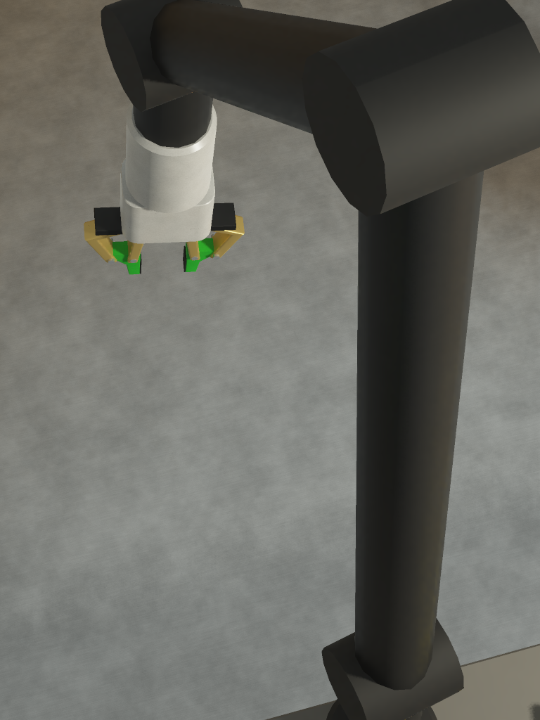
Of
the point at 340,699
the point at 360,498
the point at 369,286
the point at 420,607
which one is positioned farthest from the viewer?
the point at 340,699

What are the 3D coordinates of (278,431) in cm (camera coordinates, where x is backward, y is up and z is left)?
(-202.7, -10.1, -1.2)

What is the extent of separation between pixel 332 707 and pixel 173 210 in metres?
0.35

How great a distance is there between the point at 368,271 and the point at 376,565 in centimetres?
22.2

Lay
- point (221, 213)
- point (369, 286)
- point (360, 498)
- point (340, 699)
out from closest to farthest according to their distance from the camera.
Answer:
1. point (369, 286)
2. point (360, 498)
3. point (340, 699)
4. point (221, 213)

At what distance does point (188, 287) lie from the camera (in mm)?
2169

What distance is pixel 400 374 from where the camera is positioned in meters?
0.59

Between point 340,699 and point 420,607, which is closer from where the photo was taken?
point 420,607

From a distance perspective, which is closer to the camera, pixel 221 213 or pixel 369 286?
pixel 369 286

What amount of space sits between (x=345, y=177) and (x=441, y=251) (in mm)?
50

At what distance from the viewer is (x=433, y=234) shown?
52.2cm

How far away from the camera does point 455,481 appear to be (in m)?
1.98

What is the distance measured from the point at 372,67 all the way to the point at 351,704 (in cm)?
48.9

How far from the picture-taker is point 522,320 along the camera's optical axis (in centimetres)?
212.6

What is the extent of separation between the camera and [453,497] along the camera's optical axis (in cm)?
196.4

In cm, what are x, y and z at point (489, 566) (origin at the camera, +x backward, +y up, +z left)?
(-190.6, -27.4, -29.1)

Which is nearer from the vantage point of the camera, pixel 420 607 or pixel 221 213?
pixel 420 607

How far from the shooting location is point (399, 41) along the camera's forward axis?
476mm

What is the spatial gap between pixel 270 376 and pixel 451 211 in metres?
1.57

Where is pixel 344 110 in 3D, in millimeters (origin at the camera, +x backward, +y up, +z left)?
(-482, 84, -25)

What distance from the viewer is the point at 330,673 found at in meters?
0.88

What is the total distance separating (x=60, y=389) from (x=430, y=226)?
62.89 inches

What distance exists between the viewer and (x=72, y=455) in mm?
2010
